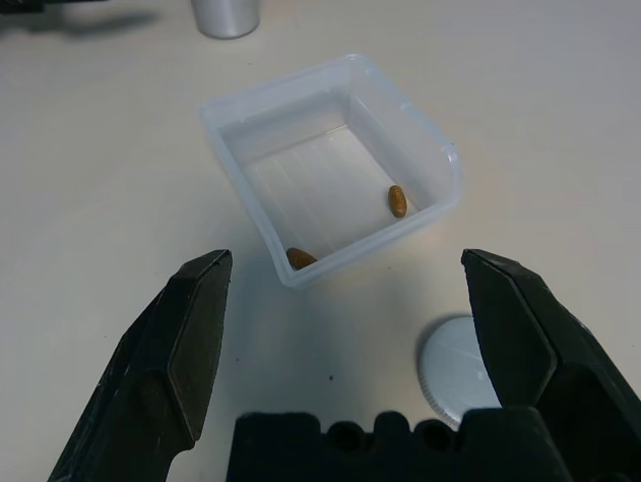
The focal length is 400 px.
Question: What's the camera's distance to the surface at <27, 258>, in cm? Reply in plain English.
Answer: The distance from the camera to the surface at <27, 258> is 22.6cm.

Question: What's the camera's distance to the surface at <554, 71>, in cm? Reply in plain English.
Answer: The distance from the camera to the surface at <554, 71> is 31.8cm.

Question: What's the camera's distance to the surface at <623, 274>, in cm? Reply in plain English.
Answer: The distance from the camera to the surface at <623, 274> is 22.2cm.

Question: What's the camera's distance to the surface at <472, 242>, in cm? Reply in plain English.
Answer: The distance from the camera to the surface at <472, 242> is 23.3cm.

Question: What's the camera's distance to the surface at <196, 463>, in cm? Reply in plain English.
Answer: The distance from the camera to the surface at <196, 463> is 17.3cm.

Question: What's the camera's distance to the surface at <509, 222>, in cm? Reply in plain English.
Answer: The distance from the camera to the surface at <509, 222> is 24.1cm.

